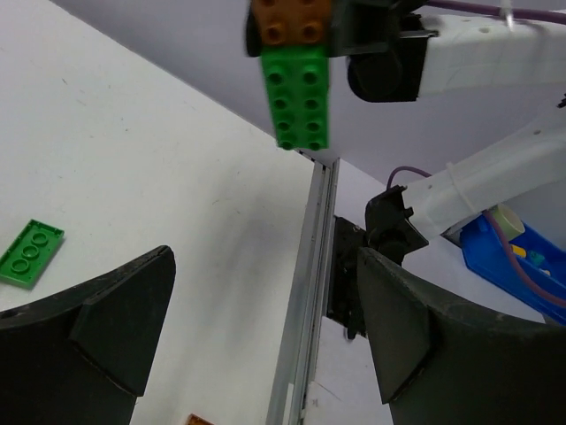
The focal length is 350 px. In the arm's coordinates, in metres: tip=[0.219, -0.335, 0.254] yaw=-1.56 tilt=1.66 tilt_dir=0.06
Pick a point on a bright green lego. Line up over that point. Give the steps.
Bright green lego: at (295, 70)
Where the gripper would land: (133, 406)
Error right in the image ≈ -0.013 m (measured in the arm's xy plane; from this camera angle, the point appears right of the landing spot)
Error up in the image ≈ 0.065 m
Image right, in the arm's axes = (cos(yaw), sin(yaw)) = (cos(-1.56), sin(-1.56)) = (0.011, -1.000)
Image up, in the arm's axes = (-sin(yaw), cos(yaw)) = (1.000, 0.011)
Move = error right · image right + error up · image up = -0.013 · (0.011, -1.000) + 0.065 · (1.000, 0.011) = (0.065, 0.014) m
New position = tip + move = (0.219, -0.335) + (0.065, 0.014) = (0.284, -0.321) m
Distance to move = √(0.065² + 0.014²) = 0.066 m
Lined up before moving (within 0.02 m)? 0.066 ≥ 0.02, so no
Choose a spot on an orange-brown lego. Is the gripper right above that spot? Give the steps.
Orange-brown lego: at (287, 22)
Where the gripper would land: (133, 406)
Error right in the image ≈ -0.026 m (measured in the arm's xy plane; from this camera angle, the point appears right of the landing spot)
Error up in the image ≈ 0.069 m
Image right, in the arm's axes = (cos(yaw), sin(yaw)) = (cos(-1.56), sin(-1.56)) = (0.011, -1.000)
Image up, in the arm's axes = (-sin(yaw), cos(yaw)) = (1.000, 0.011)
Move = error right · image right + error up · image up = -0.026 · (0.011, -1.000) + 0.069 · (1.000, 0.011) = (0.069, 0.027) m
New position = tip + move = (0.219, -0.335) + (0.069, 0.027) = (0.288, -0.308) m
Distance to move = √(0.069² + 0.027²) = 0.074 m
Lined up (within 0.02 m)? 0.074 ≥ 0.02, so no
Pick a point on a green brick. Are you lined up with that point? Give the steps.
Green brick: at (32, 250)
Where the gripper would land: (133, 406)
Error right in the image ≈ -0.131 m
Error up in the image ≈ 0.113 m
Image right, in the arm's axes = (cos(yaw), sin(yaw)) = (cos(-1.56), sin(-1.56)) = (0.011, -1.000)
Image up, in the arm's axes = (-sin(yaw), cos(yaw)) = (1.000, 0.011)
Move = error right · image right + error up · image up = -0.131 · (0.011, -1.000) + 0.113 · (1.000, 0.011) = (0.112, 0.132) m
New position = tip + move = (0.219, -0.335) + (0.112, 0.132) = (0.331, -0.203) m
Distance to move = √(0.112² + 0.132²) = 0.173 m
Lined up (within 0.02 m)? 0.173 ≥ 0.02, so no
